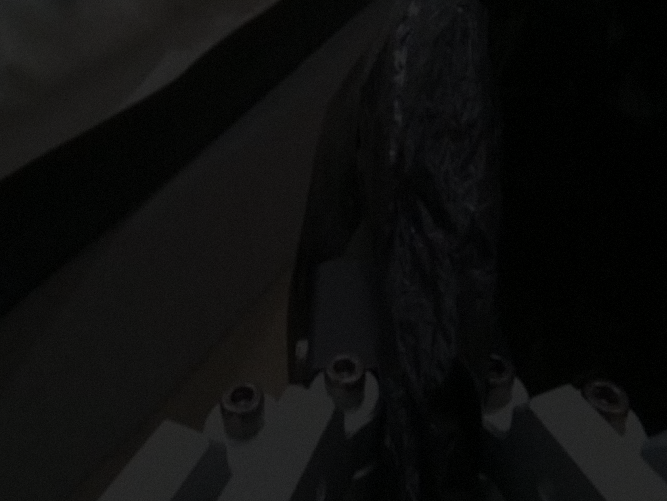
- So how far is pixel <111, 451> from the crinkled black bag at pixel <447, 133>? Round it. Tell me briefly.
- Looks like 51 cm.
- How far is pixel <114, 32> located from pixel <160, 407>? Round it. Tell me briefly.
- About 32 cm apart.
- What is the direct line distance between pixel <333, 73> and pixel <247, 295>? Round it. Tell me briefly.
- ~28 cm
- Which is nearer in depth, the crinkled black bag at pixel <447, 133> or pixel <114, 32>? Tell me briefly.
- the crinkled black bag at pixel <447, 133>
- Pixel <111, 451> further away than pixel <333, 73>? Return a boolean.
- False
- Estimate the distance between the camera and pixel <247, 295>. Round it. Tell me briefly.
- 65 cm, roughly.
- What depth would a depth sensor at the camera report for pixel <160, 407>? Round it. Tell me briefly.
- Close to 56 cm.
